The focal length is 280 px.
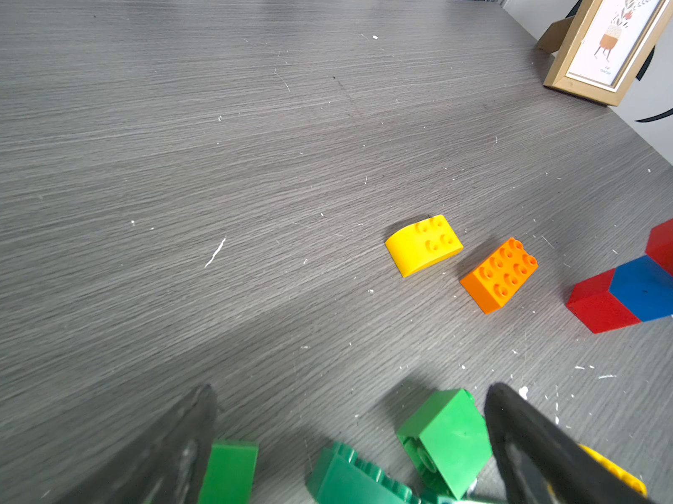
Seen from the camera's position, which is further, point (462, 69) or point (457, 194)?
point (462, 69)

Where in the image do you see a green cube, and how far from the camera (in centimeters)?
[449, 435], 15.1 centimeters

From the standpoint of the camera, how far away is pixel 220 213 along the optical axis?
211 mm

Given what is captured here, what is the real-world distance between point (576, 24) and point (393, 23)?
0.284 metres

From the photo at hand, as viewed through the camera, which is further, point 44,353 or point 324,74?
point 324,74

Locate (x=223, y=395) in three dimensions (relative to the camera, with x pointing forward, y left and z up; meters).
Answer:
(0.163, 0.063, -0.075)

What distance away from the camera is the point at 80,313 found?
0.164m

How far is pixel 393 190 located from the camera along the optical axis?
26.4 centimetres

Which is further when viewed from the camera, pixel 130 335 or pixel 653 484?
pixel 653 484

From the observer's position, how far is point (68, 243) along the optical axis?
0.179m

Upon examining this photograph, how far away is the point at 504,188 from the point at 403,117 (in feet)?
0.446

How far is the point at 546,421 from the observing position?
0.245ft

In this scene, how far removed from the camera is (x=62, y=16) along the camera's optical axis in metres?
0.260

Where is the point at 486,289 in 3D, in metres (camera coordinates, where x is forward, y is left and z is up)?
(0.213, -0.115, -0.026)

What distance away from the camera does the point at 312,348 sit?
185 millimetres

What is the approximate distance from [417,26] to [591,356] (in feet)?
1.559

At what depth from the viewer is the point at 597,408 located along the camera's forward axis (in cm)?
21.6

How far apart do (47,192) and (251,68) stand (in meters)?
0.205
